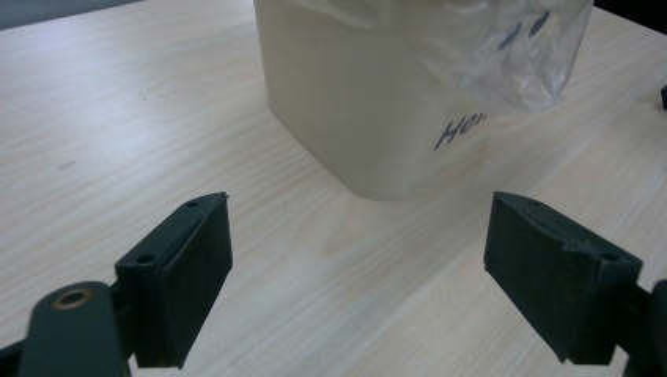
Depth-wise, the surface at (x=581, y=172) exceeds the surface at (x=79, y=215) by 0.064 m.
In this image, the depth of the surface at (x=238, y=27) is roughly 0.342 m.
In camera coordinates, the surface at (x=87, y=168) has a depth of 0.218 m.
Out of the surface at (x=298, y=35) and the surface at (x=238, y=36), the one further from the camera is the surface at (x=238, y=36).
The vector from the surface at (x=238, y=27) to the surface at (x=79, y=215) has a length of 0.235 m.
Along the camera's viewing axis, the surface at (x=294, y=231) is 0.204 m out.
